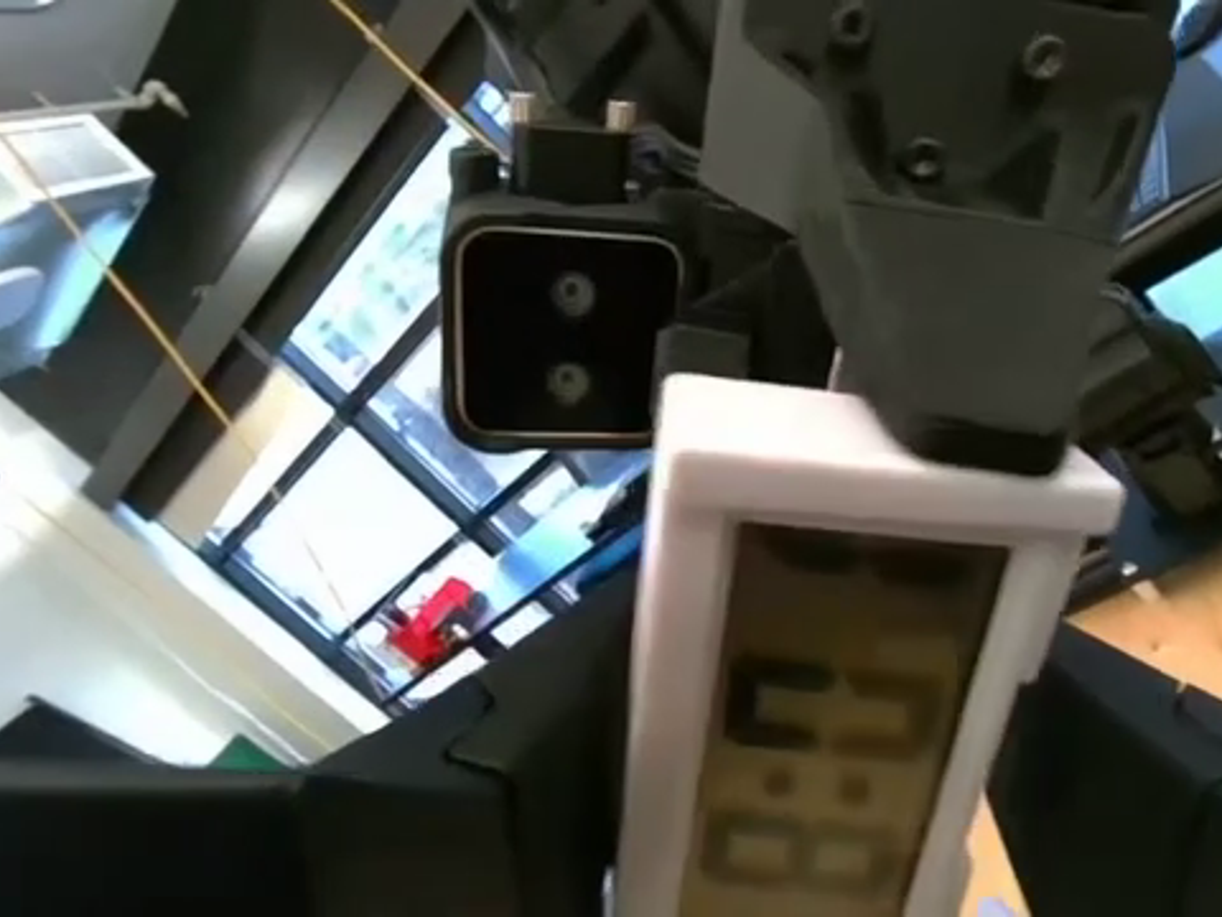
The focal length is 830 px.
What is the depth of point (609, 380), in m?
0.17
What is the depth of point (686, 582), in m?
0.07
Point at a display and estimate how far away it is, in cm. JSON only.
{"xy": [856, 620], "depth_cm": 6.9}
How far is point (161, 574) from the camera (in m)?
4.19
